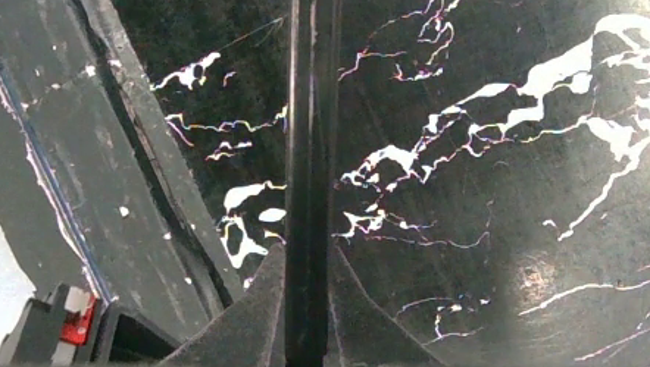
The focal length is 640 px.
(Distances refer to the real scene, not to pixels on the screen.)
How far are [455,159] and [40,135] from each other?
0.234 metres

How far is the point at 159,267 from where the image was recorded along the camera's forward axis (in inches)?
13.93

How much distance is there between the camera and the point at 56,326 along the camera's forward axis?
0.589ft

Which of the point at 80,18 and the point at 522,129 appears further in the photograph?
the point at 80,18

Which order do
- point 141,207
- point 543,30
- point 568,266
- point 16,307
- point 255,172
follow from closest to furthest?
point 543,30, point 568,266, point 255,172, point 141,207, point 16,307

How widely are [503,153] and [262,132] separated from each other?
0.111 m

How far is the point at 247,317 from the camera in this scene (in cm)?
9.9

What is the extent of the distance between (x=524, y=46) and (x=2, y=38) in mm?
278

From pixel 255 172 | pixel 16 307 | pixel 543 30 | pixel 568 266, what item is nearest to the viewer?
pixel 543 30

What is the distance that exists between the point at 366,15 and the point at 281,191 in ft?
0.304

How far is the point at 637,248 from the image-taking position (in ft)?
0.824

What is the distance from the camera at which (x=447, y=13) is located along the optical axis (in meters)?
0.253

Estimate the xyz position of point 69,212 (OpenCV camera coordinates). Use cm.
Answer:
(-14.8, 1.7, 36.6)

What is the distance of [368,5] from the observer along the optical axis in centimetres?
26.4

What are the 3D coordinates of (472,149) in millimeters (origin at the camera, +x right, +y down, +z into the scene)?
(61, -14, 265)

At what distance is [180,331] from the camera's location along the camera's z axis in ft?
1.190

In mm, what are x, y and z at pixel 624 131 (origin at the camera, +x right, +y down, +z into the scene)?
(113, -20, 241)

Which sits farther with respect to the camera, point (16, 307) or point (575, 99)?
point (16, 307)

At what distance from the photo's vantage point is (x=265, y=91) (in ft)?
0.966

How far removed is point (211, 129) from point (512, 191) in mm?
145

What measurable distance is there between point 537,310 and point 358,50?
0.135 m

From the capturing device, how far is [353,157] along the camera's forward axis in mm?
287
